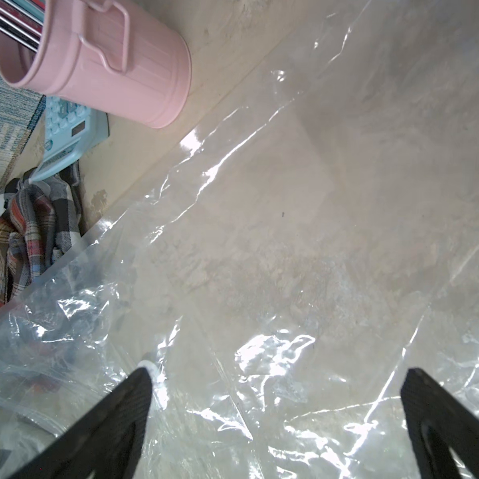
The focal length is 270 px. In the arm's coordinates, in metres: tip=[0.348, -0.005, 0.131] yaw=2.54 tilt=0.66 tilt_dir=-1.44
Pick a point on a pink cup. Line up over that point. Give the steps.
Pink cup: at (110, 60)
Going straight down, the gripper lands at: (353, 312)
Gap right in the picture ≈ -0.159 m
Gap up in the picture ≈ 0.173 m
Picture right, in the arm's axes = (cos(yaw), sin(yaw)) = (cos(2.54), sin(2.54)) = (-0.824, 0.566)
Picture up, in the arm's axes = (-sin(yaw), cos(yaw)) = (-0.566, -0.824)
Move = gap right × picture right + gap up × picture up = -0.159 × (-0.824, 0.566) + 0.173 × (-0.566, -0.824) = (0.033, -0.233) m
Goal = tip + move = (0.348, -0.005) + (0.033, -0.233) = (0.381, -0.238) m
Distance to move = √(0.033² + (-0.233)²) = 0.235 m
Lined up to begin with (within 0.02 m)? 0.235 ≥ 0.02, so no
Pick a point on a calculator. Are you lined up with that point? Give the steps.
Calculator: at (76, 123)
Going straight down, the gripper lands at: (353, 312)
Gap right in the picture ≈ -0.328 m
Gap up in the picture ≈ 0.180 m
Picture right, in the arm's axes = (cos(yaw), sin(yaw)) = (cos(2.54), sin(2.54)) = (-0.824, 0.566)
Picture up, in the arm's axes = (-sin(yaw), cos(yaw)) = (-0.566, -0.824)
Move = gap right × picture right + gap up × picture up = -0.328 × (-0.824, 0.566) + 0.180 × (-0.566, -0.824) = (0.168, -0.334) m
Goal = tip + move = (0.348, -0.005) + (0.168, -0.334) = (0.516, -0.339) m
Distance to move = √(0.168² + (-0.334)²) = 0.374 m
Lined up (within 0.02 m)? 0.374 ≥ 0.02, so no
